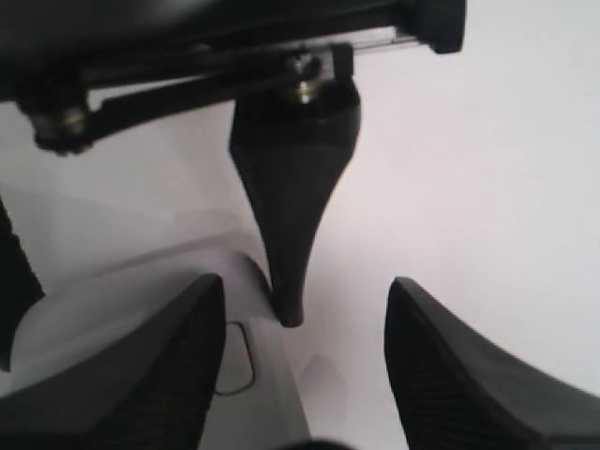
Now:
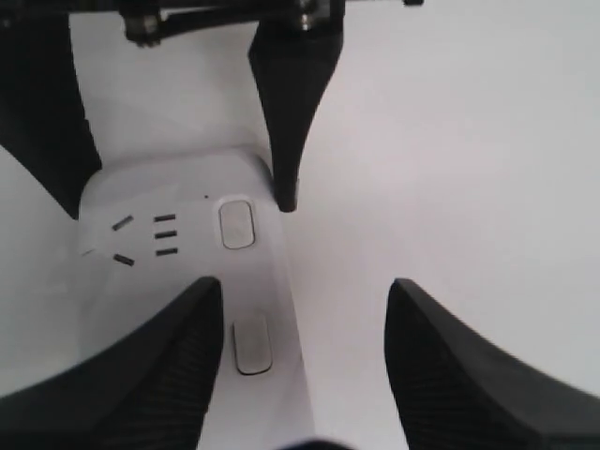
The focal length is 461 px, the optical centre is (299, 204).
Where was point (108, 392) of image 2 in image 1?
on the gripper
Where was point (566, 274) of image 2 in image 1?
out of view
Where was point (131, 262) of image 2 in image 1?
hidden
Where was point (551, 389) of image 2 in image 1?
on the gripper
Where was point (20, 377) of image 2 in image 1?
out of view
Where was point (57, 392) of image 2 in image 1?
on the gripper
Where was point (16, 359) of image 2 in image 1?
out of view
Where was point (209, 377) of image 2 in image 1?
on the gripper
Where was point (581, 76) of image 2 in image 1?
out of view
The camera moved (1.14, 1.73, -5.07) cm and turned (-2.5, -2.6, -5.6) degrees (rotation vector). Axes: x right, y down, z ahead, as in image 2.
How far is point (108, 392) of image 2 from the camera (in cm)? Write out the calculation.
Same point in image 1: it moves with the camera, so can't triangulate
Depth by eye: about 6.4 cm
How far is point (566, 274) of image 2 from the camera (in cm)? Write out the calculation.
Same point in image 1: out of view, so can't triangulate
Depth by eye: about 19.2 cm
